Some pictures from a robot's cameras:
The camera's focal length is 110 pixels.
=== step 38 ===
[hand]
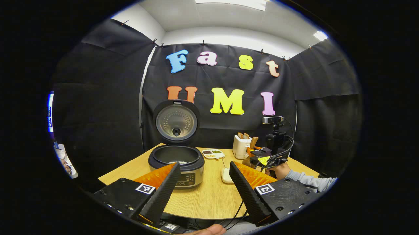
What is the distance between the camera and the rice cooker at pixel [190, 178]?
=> approx. 313 mm
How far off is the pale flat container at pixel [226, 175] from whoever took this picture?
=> approx. 437 mm
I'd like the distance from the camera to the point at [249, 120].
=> approx. 1062 mm
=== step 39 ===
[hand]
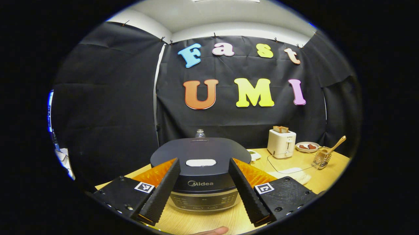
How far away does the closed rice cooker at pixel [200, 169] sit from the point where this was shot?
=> approx. 144 mm
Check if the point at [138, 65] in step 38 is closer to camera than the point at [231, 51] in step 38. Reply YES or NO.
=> YES
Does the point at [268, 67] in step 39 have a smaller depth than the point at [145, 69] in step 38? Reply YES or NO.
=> YES
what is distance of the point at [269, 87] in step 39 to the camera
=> approx. 838 mm
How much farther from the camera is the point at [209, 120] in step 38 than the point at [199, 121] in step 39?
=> 161 mm
